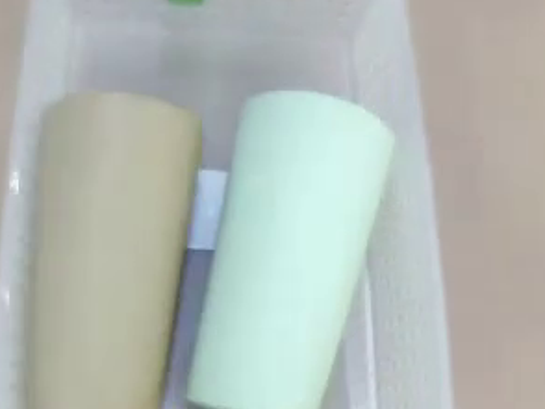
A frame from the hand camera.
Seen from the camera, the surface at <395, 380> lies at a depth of 35.4 cm.
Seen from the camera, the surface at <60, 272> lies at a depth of 29.5 cm.
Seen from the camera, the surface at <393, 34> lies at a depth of 38.3 cm.
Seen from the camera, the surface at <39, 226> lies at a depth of 30.6 cm.
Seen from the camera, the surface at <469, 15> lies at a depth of 50.0 cm.
